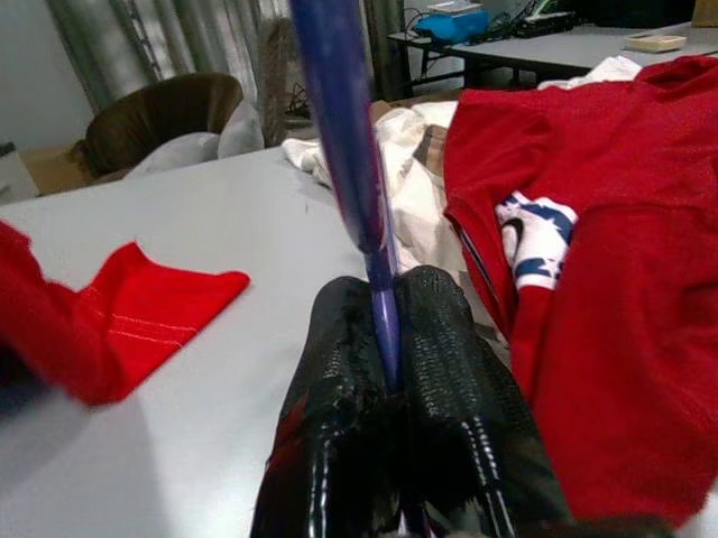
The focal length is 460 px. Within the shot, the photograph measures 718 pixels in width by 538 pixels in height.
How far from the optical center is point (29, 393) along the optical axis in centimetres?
27.4

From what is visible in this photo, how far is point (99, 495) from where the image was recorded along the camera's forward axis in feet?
0.67

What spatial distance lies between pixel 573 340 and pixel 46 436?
0.26 metres

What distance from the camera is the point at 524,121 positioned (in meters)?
0.32

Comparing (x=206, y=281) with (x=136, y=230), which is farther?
(x=136, y=230)

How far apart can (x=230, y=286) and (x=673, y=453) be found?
280 mm

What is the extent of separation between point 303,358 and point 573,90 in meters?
0.46

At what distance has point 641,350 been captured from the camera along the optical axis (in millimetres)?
154

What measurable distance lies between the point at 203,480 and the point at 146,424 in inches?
2.20

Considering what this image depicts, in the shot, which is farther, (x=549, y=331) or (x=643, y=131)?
(x=643, y=131)

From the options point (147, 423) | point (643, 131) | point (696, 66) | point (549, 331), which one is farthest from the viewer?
point (696, 66)

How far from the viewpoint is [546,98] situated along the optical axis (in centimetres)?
38.9

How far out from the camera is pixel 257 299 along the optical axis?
1.062 ft

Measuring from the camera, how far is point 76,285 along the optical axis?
38.3 cm

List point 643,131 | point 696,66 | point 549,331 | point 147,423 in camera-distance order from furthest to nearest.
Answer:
point 696,66
point 643,131
point 147,423
point 549,331

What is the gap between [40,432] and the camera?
9.61 inches

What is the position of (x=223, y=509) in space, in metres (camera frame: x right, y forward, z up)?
(-0.056, 0.188, -0.101)

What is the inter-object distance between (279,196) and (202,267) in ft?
0.48

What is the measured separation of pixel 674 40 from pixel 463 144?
2.222 ft

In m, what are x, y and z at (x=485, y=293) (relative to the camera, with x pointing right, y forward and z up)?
(0.065, 0.232, -0.014)

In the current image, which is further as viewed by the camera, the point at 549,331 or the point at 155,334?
the point at 155,334

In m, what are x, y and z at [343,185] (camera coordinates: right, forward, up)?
(-0.002, 0.063, 0.011)

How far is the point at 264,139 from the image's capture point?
1258mm
